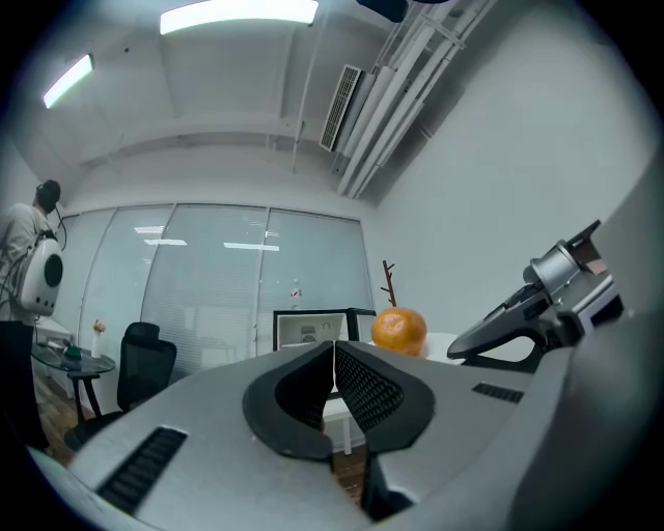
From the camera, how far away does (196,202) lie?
1.249 meters

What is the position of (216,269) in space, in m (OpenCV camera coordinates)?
(-0.983, 0.036, 1.138)

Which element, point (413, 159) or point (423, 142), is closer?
point (423, 142)

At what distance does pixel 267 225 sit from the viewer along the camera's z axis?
1425 millimetres

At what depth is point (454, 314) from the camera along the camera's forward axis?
90.8 cm

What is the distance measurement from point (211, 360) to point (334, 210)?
6.052 ft

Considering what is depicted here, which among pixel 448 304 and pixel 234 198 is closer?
pixel 448 304

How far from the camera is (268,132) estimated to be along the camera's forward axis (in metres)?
1.480

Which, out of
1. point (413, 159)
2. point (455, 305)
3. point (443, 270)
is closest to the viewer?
point (455, 305)

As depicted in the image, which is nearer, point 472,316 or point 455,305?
point 472,316

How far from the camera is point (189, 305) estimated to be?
38.07 inches

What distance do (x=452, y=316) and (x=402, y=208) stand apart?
1.118 metres

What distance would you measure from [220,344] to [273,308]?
1.648 feet

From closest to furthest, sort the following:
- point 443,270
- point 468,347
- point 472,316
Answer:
point 468,347 → point 472,316 → point 443,270

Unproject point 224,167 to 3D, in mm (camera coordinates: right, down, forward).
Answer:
(-1340, -1204, 1517)

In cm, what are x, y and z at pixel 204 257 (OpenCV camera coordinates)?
(-111.2, -6.2, 113.4)

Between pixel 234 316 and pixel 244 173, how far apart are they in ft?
5.248

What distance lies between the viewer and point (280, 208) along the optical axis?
1527 millimetres

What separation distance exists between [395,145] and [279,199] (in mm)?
1325

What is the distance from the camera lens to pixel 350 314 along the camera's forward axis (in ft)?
2.639

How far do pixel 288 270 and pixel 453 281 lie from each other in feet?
4.262

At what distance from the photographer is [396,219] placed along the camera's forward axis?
61.96 inches

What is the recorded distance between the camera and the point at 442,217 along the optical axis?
1040 millimetres
